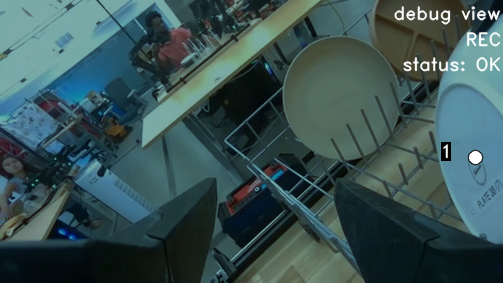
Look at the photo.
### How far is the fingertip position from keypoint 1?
6.9 inches in a straight line.

